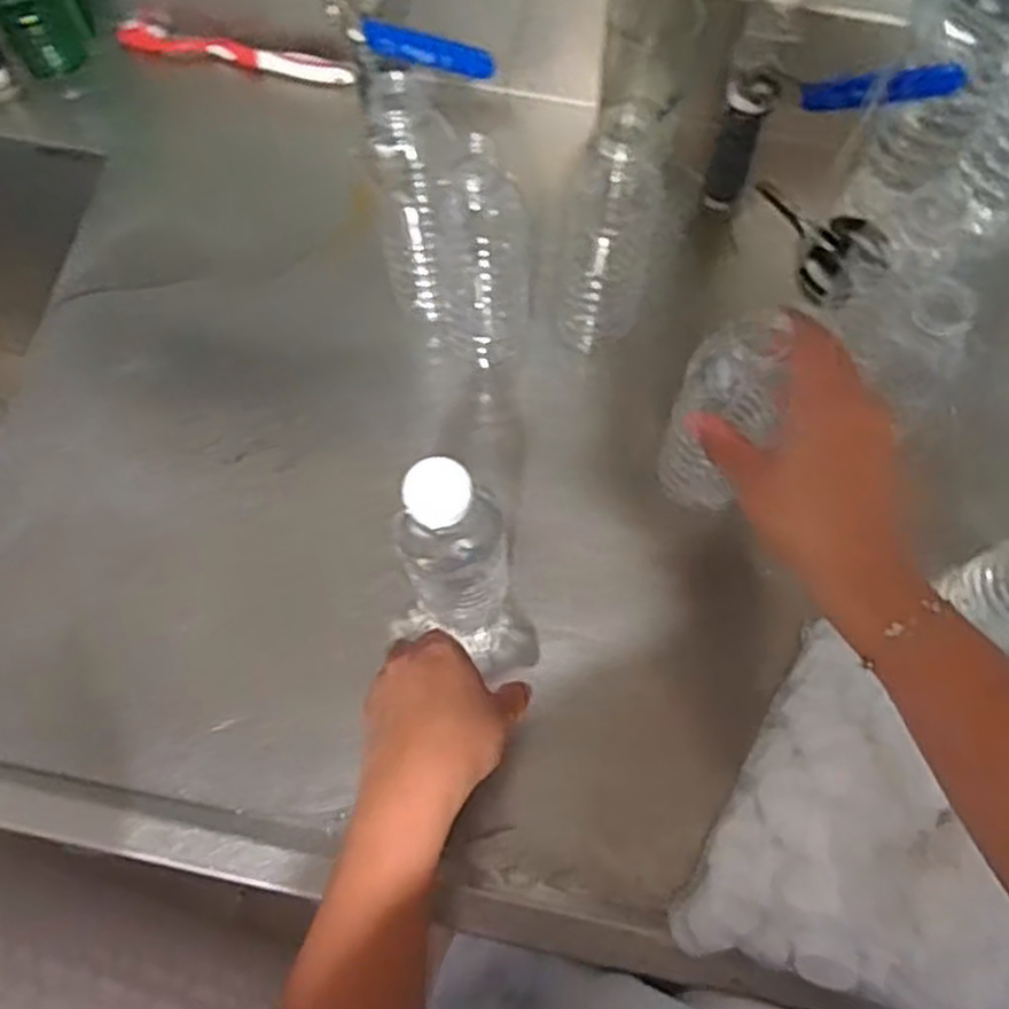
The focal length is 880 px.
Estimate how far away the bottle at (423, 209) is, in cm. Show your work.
Edge pixels: (400, 69), (444, 351)
Actual size parallel to the image plane ≈ 18.4 cm
Size in pixels = √((444 − 400)² + (351 − 69)²) = 285 px
Depth = focal length × actual size ÷ size in pixels = 880 × 18.4 ÷ 285 = 56.8 cm
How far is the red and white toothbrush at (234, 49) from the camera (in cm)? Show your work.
Edge pixels: (115, 31), (355, 81)
Actual size parallel to the image plane ≈ 18.8 cm
Size in pixels = √((355 − 115)² + (81 − 31)²) = 245 px
Depth = focal length × actual size ÷ size in pixels = 880 × 18.8 ÷ 245 = 67.5 cm
